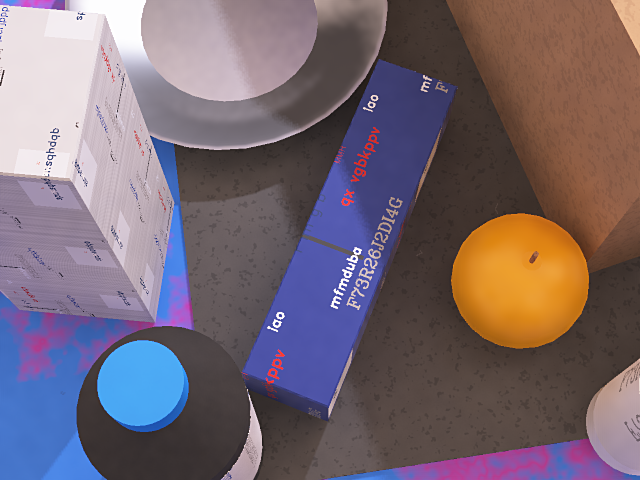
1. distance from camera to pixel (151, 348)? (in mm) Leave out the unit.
348
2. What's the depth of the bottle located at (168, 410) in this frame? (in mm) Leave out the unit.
340
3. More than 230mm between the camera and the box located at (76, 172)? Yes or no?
yes
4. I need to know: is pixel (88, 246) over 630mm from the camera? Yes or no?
no
